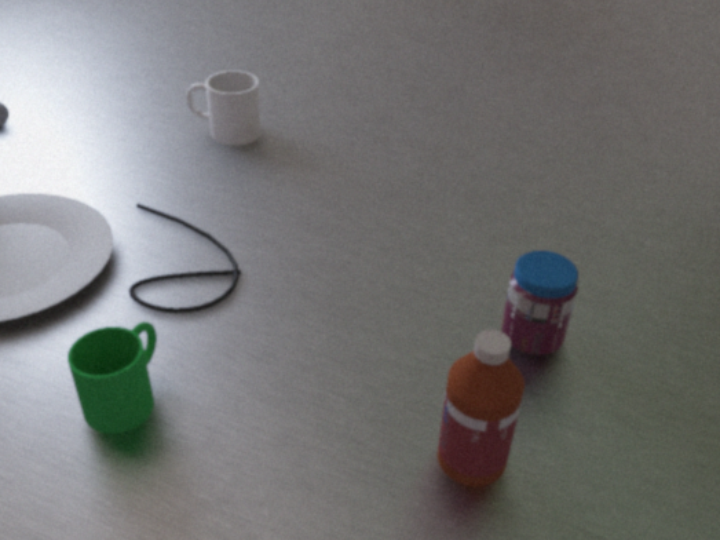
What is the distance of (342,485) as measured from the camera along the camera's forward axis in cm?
75.3

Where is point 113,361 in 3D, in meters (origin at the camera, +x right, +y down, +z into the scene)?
(-0.250, 0.093, 0.824)

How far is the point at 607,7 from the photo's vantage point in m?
1.73

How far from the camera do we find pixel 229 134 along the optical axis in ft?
3.98

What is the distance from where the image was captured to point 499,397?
0.69m

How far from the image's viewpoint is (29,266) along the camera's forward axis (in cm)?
98.3

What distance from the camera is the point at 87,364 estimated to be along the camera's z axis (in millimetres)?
805

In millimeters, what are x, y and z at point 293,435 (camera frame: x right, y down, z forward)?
(-65, 165, 797)

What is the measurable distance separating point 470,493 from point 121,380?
0.34 metres

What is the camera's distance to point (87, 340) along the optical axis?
2.597 ft

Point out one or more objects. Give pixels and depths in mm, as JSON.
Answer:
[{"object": "bottle", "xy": [481, 412], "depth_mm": 689}, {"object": "jar", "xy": [540, 302], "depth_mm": 840}]

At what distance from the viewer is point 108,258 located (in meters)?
0.98
